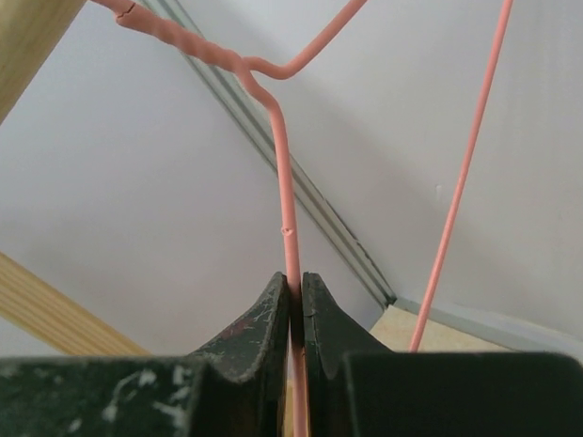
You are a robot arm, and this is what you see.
### Range to point (334, 243)? Roughly is fine.
Approximately 73 centimeters.

### Depth of point (206, 273) from the viewer? Roughly is fine.
Approximately 63 centimeters.

### How much distance separates the camera from point (113, 304)? Roughly is fine.
Approximately 57 centimeters.

### Taking depth into account, what's the distance between point (82, 284) and point (334, 243)? Roughly is fine.
Approximately 40 centimeters.

### How far do you reckon point (113, 304) is from point (326, 242)? Roughly is fine.
Approximately 36 centimeters.

### For point (82, 284) and point (10, 280), whose distance to the camera is larger?
Point (82, 284).

